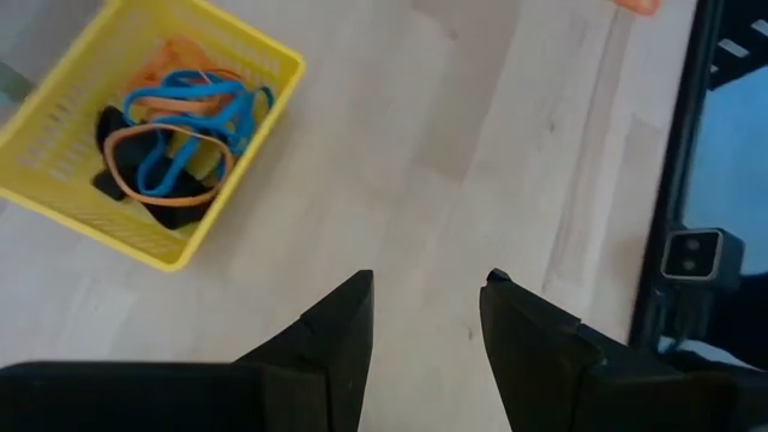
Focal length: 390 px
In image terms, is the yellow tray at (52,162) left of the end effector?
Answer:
yes
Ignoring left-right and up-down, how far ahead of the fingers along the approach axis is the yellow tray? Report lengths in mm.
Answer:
The yellow tray lies ahead of the gripper tips, along the gripper axis, by 122 millimetres.
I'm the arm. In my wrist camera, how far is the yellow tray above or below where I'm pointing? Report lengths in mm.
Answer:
Aligning the fingers with the yellow tray, as seen in the wrist camera, takes a vertical move of 11 millimetres up.
